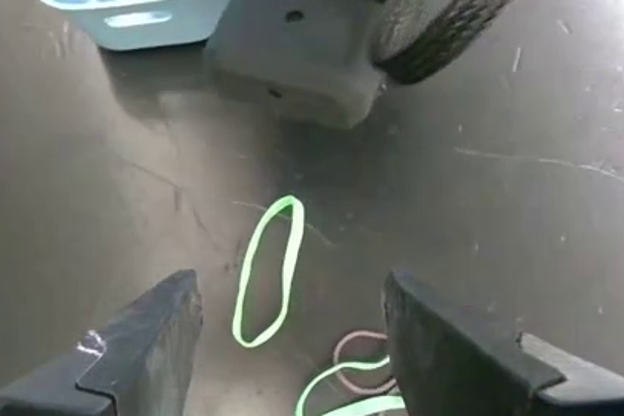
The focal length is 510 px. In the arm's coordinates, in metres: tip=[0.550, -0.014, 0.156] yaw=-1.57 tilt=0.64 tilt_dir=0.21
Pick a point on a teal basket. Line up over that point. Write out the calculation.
Teal basket: pixel (129, 22)
Spot straight below the gripper: (318, 327)
Error right in the image ≈ -0.089 m
Error up in the image ≈ 0.147 m
Image right, in the arm's axes = (cos(yaw), sin(yaw)) = (cos(-1.57), sin(-1.57)) = (0.001, -1.000)
Image up, in the arm's axes = (-sin(yaw), cos(yaw)) = (1.000, 0.001)
Move = error right × image right + error up × image up = -0.089 × (0.001, -1.000) + 0.147 × (1.000, 0.001) = (0.147, 0.089) m
New position = tip + move = (0.550, -0.014) + (0.147, 0.089) = (0.697, 0.075) m
Length of the move = √(0.147² + 0.089²) = 0.172 m
Lined up already (within 0.02 m)? 0.172 ≥ 0.02, so no
